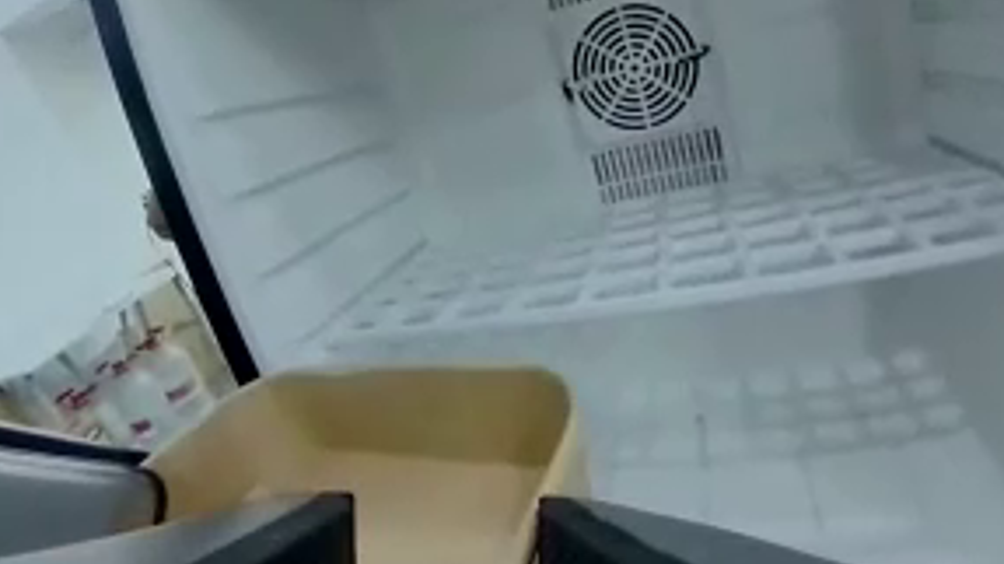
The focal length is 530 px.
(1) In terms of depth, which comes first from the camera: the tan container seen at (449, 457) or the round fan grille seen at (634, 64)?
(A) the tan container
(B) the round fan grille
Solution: (A)
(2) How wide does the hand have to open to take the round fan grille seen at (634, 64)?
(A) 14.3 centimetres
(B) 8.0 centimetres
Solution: (B)
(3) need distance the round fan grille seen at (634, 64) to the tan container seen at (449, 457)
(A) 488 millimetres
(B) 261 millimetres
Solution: (B)
